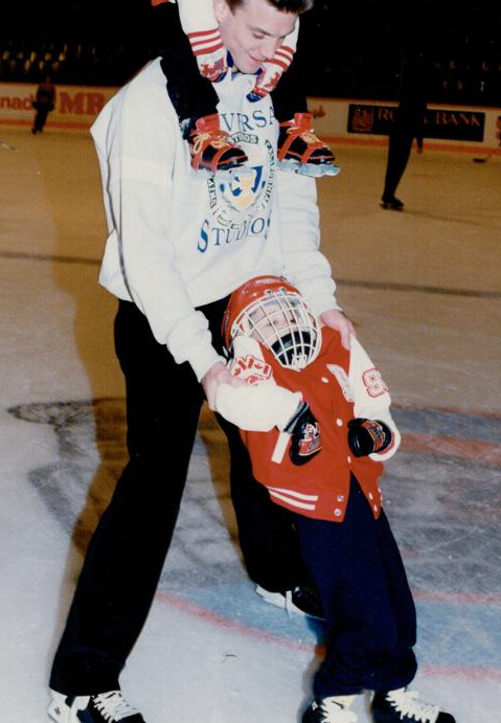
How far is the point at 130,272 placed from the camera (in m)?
2.03

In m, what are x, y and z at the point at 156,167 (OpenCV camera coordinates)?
(-0.16, -0.33, 2.02)

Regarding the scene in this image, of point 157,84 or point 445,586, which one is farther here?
point 445,586

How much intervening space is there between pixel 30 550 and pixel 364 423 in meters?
1.29

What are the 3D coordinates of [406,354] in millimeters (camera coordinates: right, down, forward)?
(674, -32, 5093)

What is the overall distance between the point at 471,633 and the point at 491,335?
2974 millimetres

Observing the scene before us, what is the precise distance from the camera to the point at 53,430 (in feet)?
13.1

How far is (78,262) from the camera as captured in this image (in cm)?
690

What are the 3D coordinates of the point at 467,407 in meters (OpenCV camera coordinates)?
(0.81, 0.17, 4.43)

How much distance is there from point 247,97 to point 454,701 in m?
1.29

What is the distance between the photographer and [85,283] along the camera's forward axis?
20.6 ft

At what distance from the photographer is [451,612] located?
111 inches

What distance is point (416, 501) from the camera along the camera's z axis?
3.50 m

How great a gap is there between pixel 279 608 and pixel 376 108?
16.0 meters

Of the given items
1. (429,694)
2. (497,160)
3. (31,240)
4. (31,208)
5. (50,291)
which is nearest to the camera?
(429,694)

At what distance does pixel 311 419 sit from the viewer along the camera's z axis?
199cm

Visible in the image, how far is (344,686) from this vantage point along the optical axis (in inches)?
85.9

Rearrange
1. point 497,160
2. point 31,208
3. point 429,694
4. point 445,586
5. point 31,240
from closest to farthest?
point 429,694, point 445,586, point 31,240, point 31,208, point 497,160

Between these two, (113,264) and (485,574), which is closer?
(113,264)

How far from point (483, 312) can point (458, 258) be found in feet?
5.35

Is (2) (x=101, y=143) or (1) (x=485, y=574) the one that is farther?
(1) (x=485, y=574)

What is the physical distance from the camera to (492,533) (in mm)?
3297

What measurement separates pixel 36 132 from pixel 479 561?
15341mm
